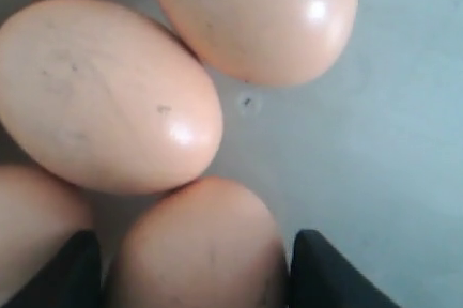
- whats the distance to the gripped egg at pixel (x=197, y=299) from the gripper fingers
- 0.022 meters
